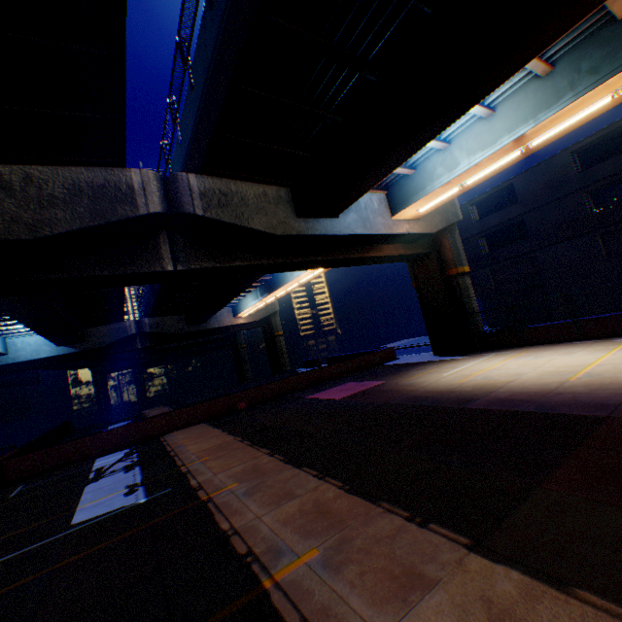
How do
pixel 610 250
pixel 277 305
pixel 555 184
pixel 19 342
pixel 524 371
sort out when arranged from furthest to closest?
pixel 277 305
pixel 19 342
pixel 555 184
pixel 610 250
pixel 524 371

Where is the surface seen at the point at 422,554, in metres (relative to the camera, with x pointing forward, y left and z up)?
(3.58, -1.28, -2.80)

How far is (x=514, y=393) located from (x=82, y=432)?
93.1 ft

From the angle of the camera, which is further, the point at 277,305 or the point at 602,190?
the point at 277,305

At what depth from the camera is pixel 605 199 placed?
2072 centimetres

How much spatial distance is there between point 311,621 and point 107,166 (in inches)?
449

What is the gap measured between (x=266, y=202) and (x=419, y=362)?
42.9 feet

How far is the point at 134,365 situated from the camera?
69.5 meters

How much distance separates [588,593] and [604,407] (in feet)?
16.8

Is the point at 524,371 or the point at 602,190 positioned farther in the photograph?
the point at 602,190

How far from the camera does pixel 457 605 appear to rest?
9.38 ft

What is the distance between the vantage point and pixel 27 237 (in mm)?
7895

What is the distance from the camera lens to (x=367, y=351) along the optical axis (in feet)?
84.2

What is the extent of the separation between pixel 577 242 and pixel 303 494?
25.9 metres

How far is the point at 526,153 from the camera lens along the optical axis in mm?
11602

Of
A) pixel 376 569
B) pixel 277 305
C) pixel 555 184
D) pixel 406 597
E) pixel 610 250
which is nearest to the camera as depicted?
pixel 406 597

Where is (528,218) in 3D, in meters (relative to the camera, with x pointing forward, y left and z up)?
(23.92, -16.71, 7.14)

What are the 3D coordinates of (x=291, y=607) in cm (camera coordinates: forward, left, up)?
(327, 21, -312)

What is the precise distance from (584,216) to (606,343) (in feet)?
45.9

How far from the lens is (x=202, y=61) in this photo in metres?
8.70

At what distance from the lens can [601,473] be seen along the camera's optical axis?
4.26m

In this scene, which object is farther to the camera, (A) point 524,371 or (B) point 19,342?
(B) point 19,342

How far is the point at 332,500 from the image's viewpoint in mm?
5242
